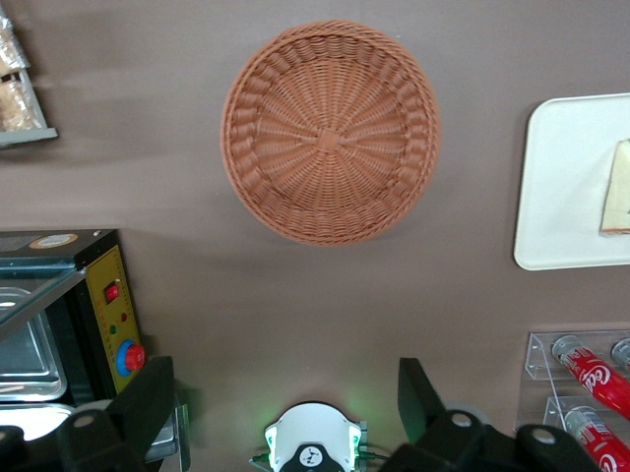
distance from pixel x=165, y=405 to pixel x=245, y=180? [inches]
My estimate is 17.0 inches.

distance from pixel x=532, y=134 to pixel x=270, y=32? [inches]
My estimate is 15.8 inches.

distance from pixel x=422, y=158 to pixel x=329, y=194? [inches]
My estimate is 5.7 inches.

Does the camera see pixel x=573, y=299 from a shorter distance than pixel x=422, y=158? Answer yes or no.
no

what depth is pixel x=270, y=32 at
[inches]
20.3 inches, roughly.

